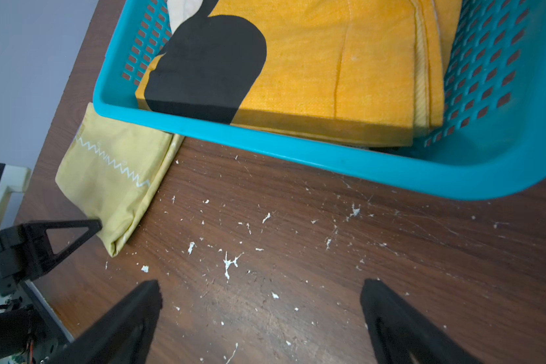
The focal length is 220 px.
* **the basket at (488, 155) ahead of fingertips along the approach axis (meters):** 0.03
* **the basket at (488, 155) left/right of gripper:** right
